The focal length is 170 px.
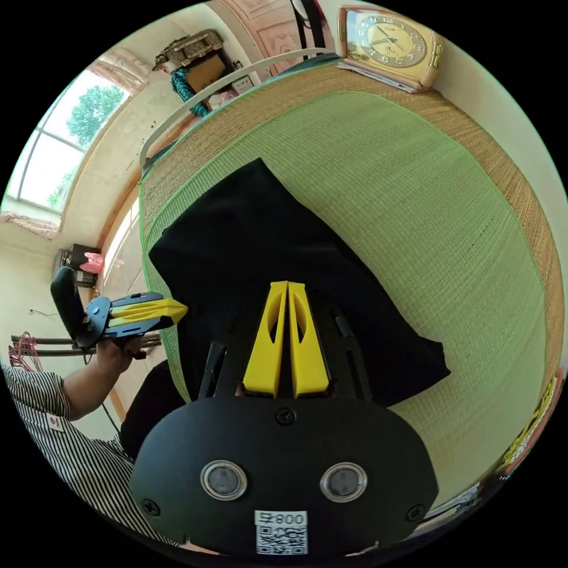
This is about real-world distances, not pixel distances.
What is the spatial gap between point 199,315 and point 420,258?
31.6cm

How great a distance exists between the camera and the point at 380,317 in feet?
0.54

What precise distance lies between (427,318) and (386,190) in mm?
187

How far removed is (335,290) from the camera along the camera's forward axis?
7.09 inches

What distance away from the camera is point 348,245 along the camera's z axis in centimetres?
20.6

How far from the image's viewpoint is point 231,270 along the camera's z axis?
8.23 inches

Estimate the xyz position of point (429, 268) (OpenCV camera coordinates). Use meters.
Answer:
(0.186, -0.026, 0.173)

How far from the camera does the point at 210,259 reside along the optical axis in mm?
211

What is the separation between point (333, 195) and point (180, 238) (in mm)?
238

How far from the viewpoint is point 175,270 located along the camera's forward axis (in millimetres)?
222

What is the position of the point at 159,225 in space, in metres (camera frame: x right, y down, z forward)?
(-0.306, -0.151, 0.310)

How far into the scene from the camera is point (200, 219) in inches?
8.39

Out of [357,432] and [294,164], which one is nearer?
[357,432]

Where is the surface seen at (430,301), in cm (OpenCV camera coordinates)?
(18.4, 1.6, 17.0)

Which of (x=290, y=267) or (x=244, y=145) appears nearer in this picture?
(x=290, y=267)

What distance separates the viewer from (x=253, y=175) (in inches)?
7.91

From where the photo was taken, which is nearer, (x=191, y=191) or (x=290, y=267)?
(x=290, y=267)

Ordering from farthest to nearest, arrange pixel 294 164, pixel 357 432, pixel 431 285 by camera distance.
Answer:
pixel 294 164 → pixel 431 285 → pixel 357 432

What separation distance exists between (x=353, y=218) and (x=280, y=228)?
101 millimetres

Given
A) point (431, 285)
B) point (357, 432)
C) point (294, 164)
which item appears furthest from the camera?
point (294, 164)

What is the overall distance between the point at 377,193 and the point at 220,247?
236 mm

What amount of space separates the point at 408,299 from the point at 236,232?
0.24 meters

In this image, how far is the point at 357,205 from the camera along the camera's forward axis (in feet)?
0.68
